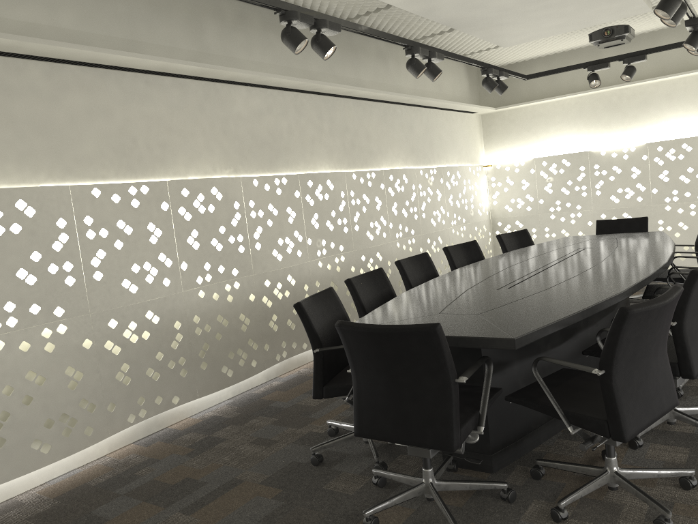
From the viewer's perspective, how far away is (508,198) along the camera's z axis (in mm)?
7235

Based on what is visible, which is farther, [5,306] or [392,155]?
[392,155]

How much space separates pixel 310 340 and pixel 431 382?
791 mm

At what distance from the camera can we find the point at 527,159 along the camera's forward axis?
278 inches

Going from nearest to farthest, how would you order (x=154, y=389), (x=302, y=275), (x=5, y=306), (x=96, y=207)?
(x=5, y=306) → (x=96, y=207) → (x=154, y=389) → (x=302, y=275)

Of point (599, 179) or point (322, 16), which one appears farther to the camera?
point (599, 179)

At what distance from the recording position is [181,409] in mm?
3589

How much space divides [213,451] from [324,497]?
848mm

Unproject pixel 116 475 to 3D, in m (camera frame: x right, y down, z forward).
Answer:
(-1.11, 1.02, 2.89)

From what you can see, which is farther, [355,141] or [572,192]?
[572,192]

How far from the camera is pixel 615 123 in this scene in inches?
259

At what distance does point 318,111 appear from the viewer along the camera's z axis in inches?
188

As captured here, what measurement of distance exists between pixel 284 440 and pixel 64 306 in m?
1.28

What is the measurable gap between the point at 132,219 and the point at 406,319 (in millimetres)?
1684

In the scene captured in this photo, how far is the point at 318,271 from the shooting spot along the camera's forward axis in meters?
4.62

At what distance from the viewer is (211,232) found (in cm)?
375

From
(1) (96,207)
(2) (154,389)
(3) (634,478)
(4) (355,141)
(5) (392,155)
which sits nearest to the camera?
(3) (634,478)

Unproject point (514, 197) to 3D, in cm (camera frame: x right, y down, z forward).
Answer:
(197, -77, 719)

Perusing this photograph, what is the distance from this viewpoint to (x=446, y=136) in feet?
21.7

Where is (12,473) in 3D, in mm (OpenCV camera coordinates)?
(-1517, 952, 2726)

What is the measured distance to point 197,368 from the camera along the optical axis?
362cm

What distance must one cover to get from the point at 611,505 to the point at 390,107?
4250 mm

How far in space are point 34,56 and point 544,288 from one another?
8.74ft
